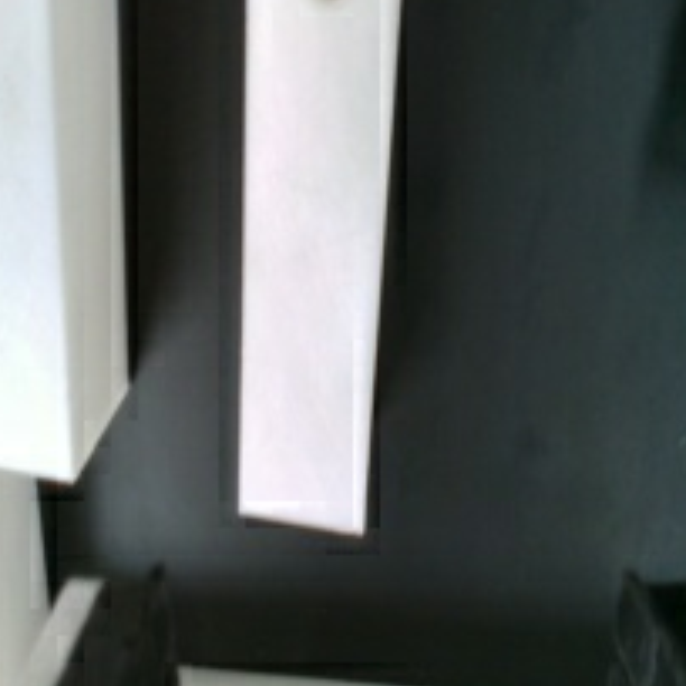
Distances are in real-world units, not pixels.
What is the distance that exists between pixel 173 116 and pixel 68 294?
37mm

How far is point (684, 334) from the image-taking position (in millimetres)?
144

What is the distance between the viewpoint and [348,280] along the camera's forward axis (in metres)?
0.116

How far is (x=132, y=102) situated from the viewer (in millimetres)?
142

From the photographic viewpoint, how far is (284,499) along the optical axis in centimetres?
12.8

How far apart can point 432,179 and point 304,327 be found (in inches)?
1.77

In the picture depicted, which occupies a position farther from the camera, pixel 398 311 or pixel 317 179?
pixel 398 311

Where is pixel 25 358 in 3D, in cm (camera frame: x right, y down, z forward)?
(-7.3, 0.2, 12.4)

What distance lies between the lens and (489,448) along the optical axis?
15.5 centimetres

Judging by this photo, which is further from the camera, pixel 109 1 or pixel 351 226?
pixel 109 1

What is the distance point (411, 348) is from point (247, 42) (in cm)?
6.8

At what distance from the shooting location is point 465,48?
0.133 meters

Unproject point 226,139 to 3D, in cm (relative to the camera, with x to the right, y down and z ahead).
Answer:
(-3.1, -3.0, 14.2)

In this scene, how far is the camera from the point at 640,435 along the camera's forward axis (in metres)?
0.151

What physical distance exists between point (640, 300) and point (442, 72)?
0.214 feet

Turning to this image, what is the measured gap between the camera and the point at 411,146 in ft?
0.456

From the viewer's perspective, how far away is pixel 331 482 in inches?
4.97

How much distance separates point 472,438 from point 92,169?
10.9cm

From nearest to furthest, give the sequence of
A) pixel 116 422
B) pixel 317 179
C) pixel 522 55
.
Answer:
pixel 317 179
pixel 522 55
pixel 116 422

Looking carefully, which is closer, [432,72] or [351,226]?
[351,226]

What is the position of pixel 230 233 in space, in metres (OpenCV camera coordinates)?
(-0.031, -0.017, 0.147)

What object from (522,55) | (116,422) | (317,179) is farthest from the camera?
(116,422)
